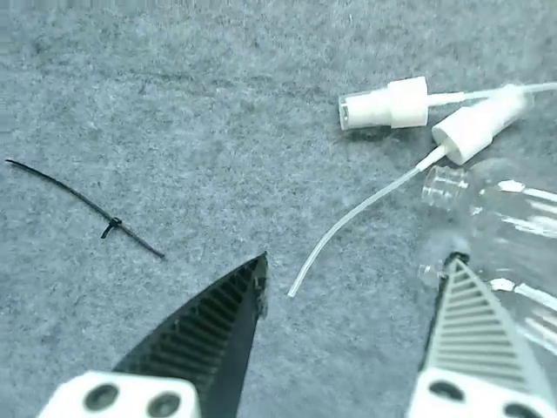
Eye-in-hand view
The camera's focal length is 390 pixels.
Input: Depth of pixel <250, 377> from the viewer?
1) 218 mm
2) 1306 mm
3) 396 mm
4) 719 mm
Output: 1)
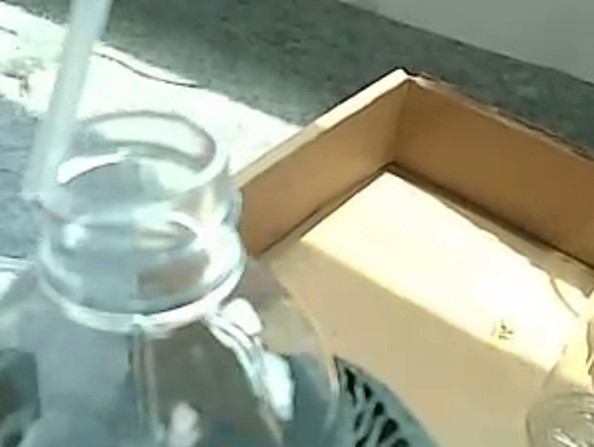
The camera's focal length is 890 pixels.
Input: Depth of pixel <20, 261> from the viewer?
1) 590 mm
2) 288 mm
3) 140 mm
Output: 2)
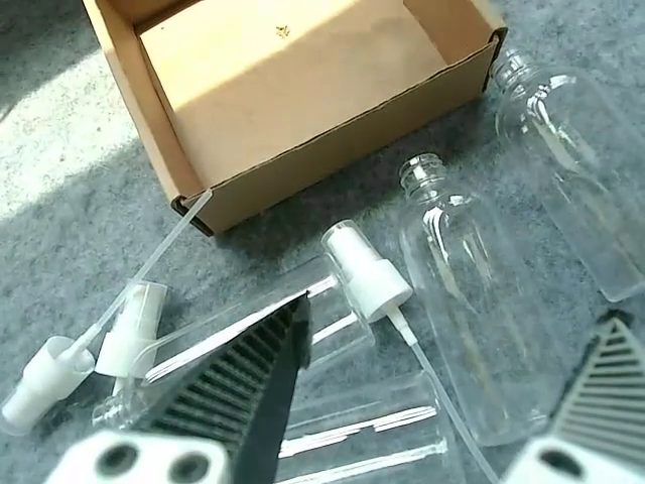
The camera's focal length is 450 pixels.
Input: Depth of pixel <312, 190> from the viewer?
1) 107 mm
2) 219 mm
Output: 2)
